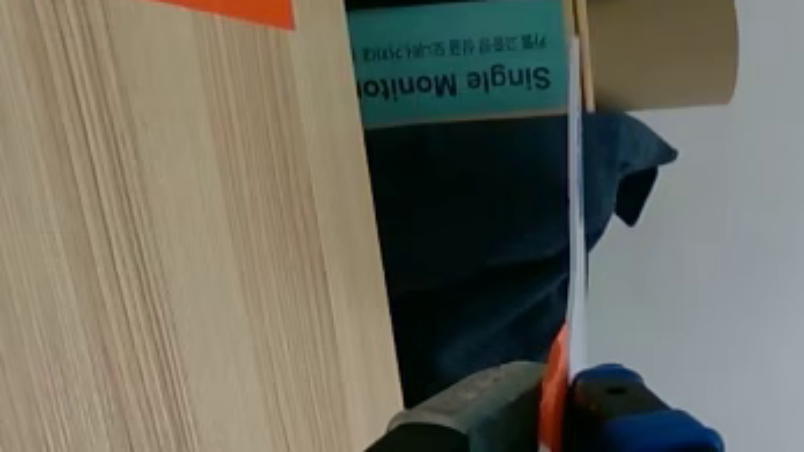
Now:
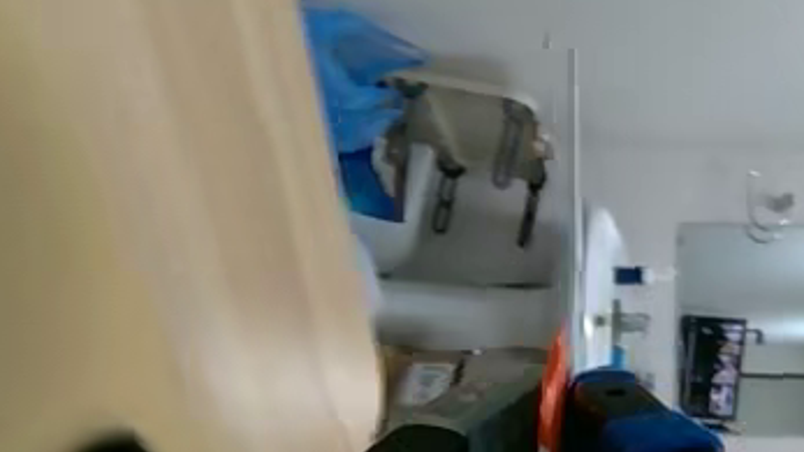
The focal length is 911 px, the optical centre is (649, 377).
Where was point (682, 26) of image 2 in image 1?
[741, 420]
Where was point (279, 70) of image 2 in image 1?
out of view
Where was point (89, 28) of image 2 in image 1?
out of view
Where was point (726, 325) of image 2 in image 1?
out of view
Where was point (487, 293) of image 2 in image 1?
out of view
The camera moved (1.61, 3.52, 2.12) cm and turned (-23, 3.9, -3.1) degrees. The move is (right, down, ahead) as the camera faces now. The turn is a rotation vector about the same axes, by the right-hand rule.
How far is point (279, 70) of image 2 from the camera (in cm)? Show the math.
Same point in image 1: out of view, so can't triangulate
Estimated depth ≈ 45.9 cm
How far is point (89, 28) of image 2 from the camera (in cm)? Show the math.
Same point in image 1: out of view, so can't triangulate
Estimated depth ≈ 31.4 cm
